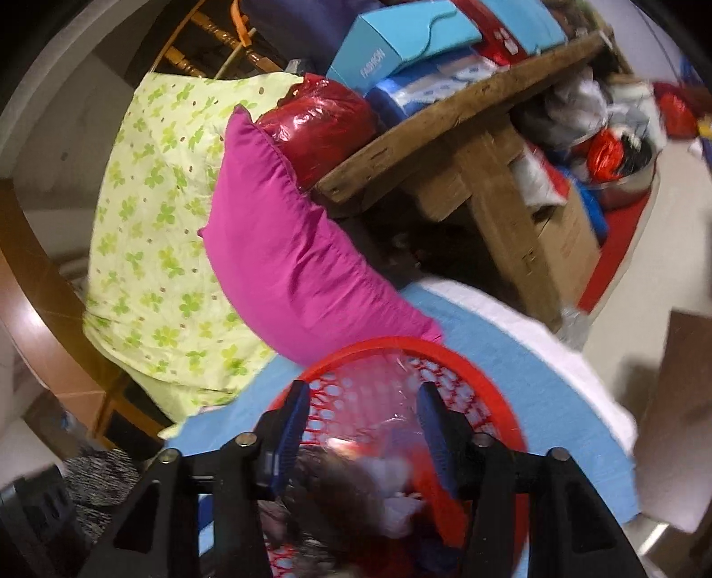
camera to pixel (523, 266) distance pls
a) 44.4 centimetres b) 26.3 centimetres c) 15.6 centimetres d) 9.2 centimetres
a
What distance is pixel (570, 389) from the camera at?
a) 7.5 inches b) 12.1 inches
a
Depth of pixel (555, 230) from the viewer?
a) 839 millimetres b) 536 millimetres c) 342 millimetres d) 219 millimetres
b
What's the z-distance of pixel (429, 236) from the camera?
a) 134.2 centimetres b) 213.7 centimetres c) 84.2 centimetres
c
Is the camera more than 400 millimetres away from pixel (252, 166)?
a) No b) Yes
a
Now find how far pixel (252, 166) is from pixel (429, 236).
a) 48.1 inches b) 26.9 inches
b
